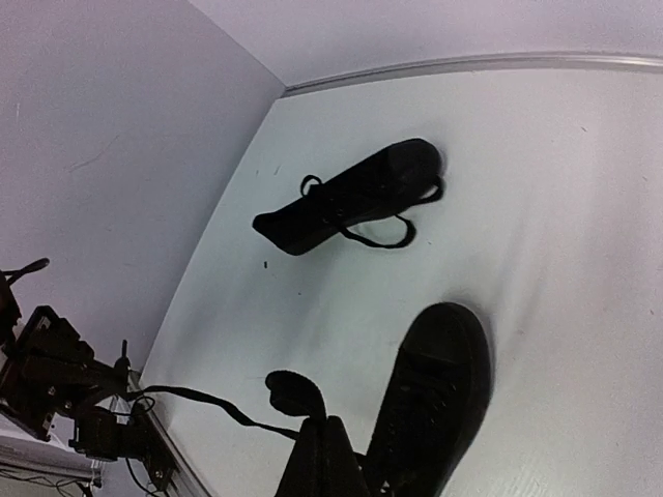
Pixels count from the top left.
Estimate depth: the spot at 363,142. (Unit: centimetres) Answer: I'd say 51.3cm.
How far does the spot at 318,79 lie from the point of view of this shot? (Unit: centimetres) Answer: 71.2cm.
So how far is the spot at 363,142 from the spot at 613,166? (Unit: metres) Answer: It comes to 0.345m.
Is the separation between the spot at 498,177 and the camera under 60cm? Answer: yes
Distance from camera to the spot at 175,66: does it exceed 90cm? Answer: no
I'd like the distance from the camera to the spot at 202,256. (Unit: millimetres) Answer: It's about 678mm away.
